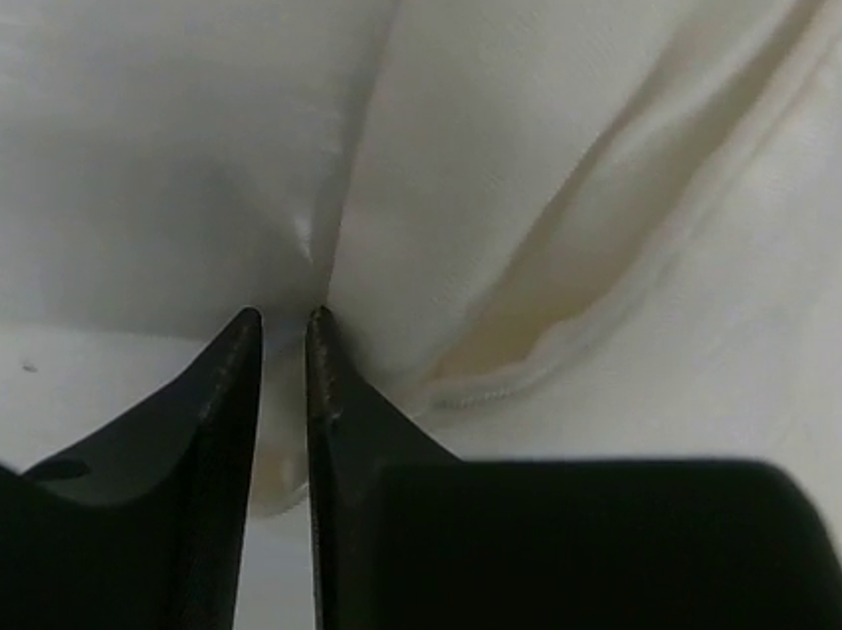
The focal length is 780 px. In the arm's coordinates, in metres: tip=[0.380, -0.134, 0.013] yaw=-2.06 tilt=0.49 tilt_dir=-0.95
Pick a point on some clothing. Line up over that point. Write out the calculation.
Clothing: at (629, 48)
Spot straight below the gripper: (279, 320)
Offset right in the image ~ 0.063 m
Offset up in the image ~ 0.049 m
Image right, in the arm's axes = (cos(yaw), sin(yaw)) = (cos(-2.06), sin(-2.06)) = (-0.470, -0.883)
Image up, in the arm's axes = (-sin(yaw), cos(yaw)) = (0.883, -0.470)
Move = offset right * image right + offset up * image up = 0.063 * (-0.470, -0.883) + 0.049 * (0.883, -0.470) = (0.014, -0.079) m
New position = tip + move = (0.380, -0.134) + (0.014, -0.079) = (0.394, -0.213) m
Distance to move = sqrt(0.014**2 + (-0.079)**2) = 0.080 m
Lined up before the move (within 0.02 m)? 0.080 >= 0.02, so no
